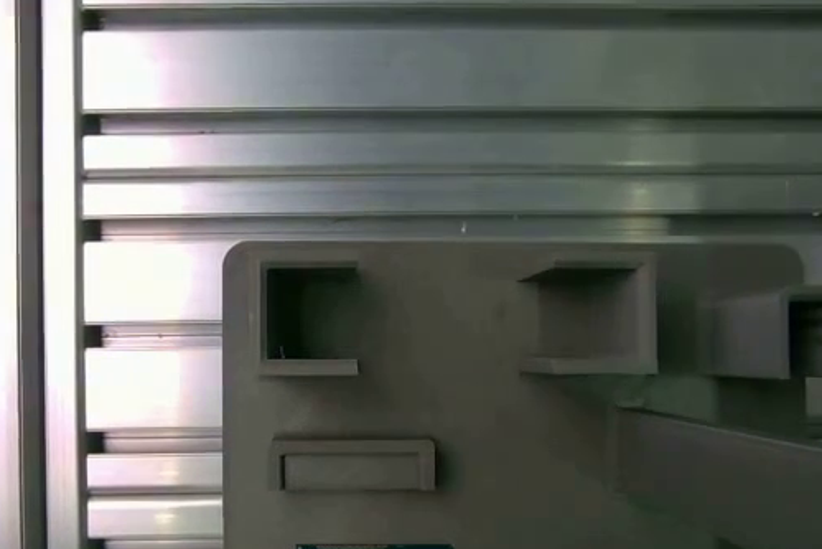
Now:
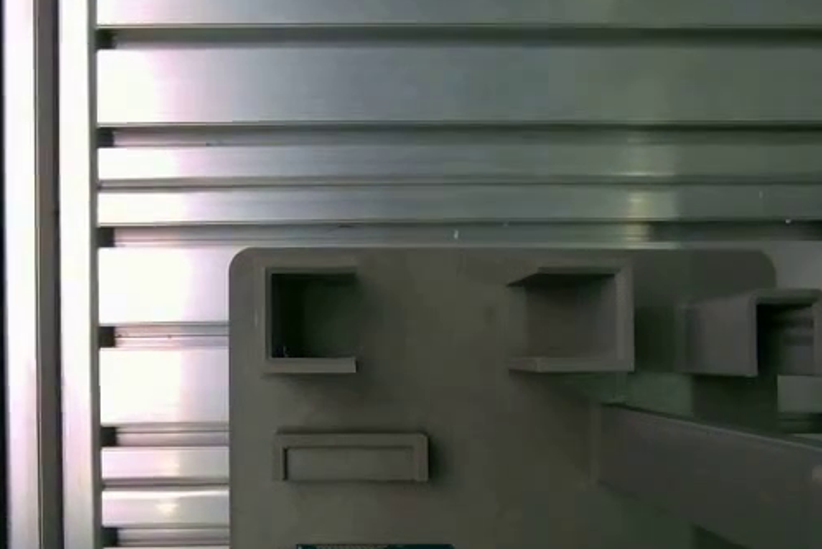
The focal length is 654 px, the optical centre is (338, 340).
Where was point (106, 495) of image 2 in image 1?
[92, 505]
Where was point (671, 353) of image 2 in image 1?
[693, 354]
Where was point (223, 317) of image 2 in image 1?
[217, 315]
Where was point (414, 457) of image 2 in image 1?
[420, 464]
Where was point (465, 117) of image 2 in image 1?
[473, 104]
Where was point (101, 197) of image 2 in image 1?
[86, 187]
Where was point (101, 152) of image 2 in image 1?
[87, 140]
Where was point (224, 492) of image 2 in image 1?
[218, 501]
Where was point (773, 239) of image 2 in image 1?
[801, 233]
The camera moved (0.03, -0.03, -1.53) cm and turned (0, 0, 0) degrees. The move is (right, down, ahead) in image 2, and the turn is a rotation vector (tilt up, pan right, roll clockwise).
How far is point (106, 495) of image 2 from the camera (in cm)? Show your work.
Same point in image 1: (92, 505)
Lens distortion: small
Without the rotation = (92, 505) rotated by (0, 0, 0) degrees = (92, 505)
Parallax in x = 92 - 106 = -14 px
Pixels from centre = 92 - 338 = -246 px
Depth = (focal length * move right - pixels from centre * move ahead) / parallax = (654 * 0.03 - (-246) * (-1.53)) / (-14) = (19.62 - 376.38) / (-14) = -356.76 / (-14) = 25.5 cm
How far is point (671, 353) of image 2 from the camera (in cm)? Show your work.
Same point in image 1: (693, 354)
Lens distortion: small
Without the rotation = (693, 354) rotated by (0, 0, 0) degrees = (693, 354)
Parallax in x = 693 - 671 = 22 px
Pixels from centre = 693 - 338 = 355 px
Depth = (focal length * move right - pixels from centre * move ahead) / parallax = (654 * 0.03 - 355 * (-1.53)) / 22 = (19.62 - (-543.15)) / 22 = 562.77 / 22 = 25.6 cm
